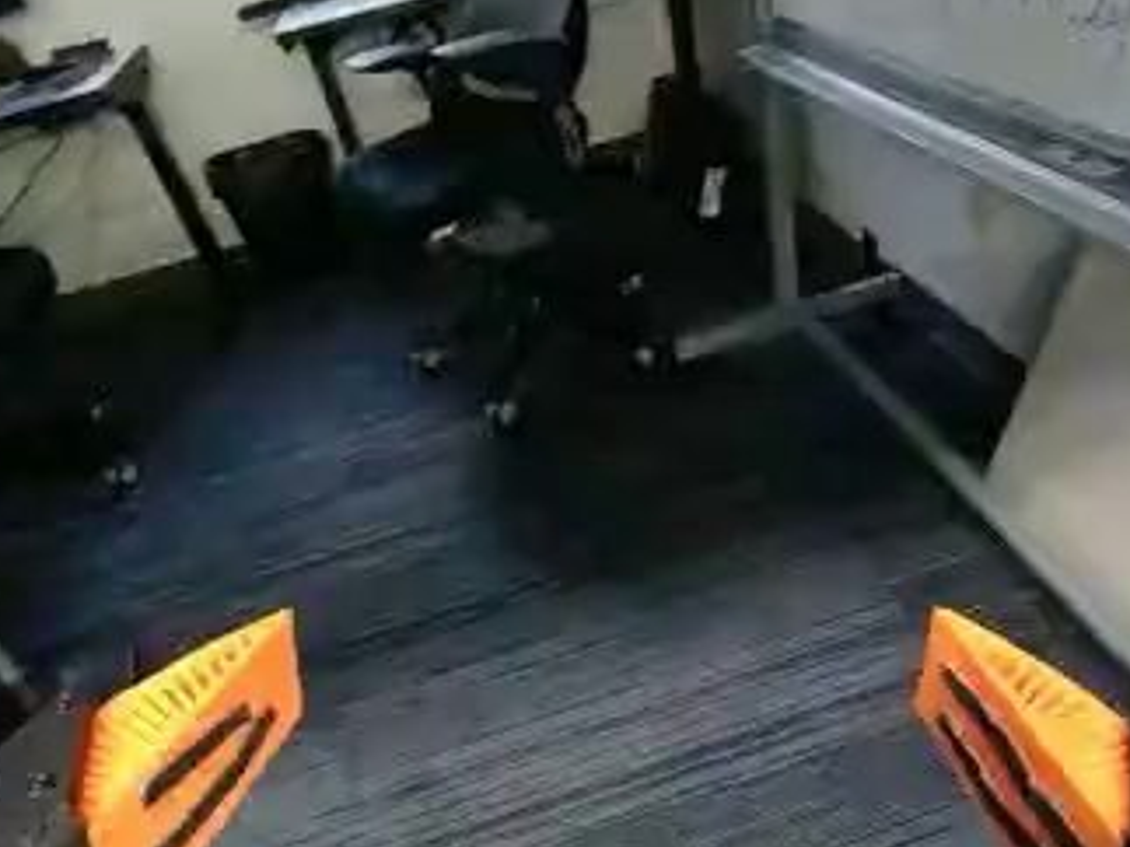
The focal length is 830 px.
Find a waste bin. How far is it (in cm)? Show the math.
Location: (274, 183)
Endpoints: (262, 140), (304, 278)
Apparent span = √((304 − 262)² + (278 − 140)²) = 144 px
True span ≈ 43.6 cm
Distance from the camera = focal length × true span ÷ apparent span = 830 × 43.6 ÷ 144 = 251.3 cm
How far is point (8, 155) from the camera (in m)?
2.576
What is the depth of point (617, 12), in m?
2.762
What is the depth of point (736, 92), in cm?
259.2
